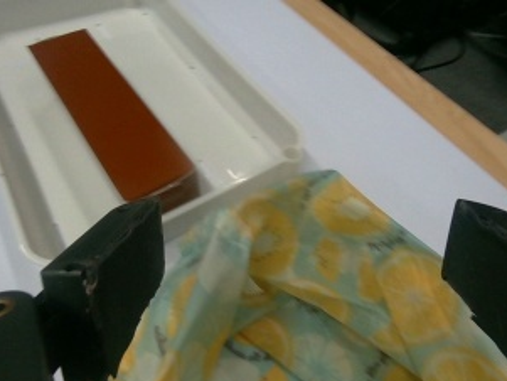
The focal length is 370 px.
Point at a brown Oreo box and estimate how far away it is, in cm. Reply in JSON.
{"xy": [150, 169], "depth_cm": 22.8}
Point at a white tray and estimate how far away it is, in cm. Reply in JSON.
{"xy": [236, 135], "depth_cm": 32.9}
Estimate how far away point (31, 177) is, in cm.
28.2
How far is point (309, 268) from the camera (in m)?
0.23
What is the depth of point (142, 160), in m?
0.23
